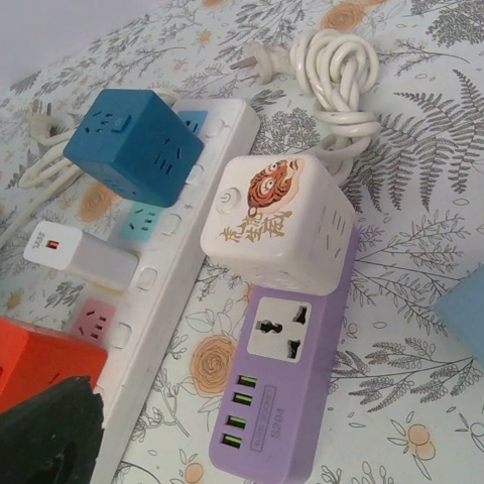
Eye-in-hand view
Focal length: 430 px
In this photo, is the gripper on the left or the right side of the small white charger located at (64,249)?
Right.
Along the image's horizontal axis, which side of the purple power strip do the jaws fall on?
Right.
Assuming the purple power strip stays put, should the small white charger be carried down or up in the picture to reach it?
Down.
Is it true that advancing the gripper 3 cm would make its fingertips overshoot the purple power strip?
No.
